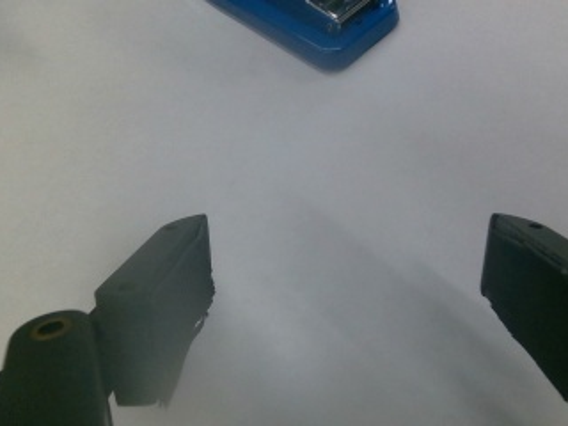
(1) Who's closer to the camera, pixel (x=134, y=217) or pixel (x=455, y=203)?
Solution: pixel (x=455, y=203)
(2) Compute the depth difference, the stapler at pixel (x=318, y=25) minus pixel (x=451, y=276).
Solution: around 0.042 m
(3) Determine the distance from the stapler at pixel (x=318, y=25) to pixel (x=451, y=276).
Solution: around 0.119 m
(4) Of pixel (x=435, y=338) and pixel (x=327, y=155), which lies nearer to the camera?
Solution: pixel (x=435, y=338)
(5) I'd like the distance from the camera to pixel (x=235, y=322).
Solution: around 0.133 m
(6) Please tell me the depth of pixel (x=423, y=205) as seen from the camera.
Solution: around 0.138 m
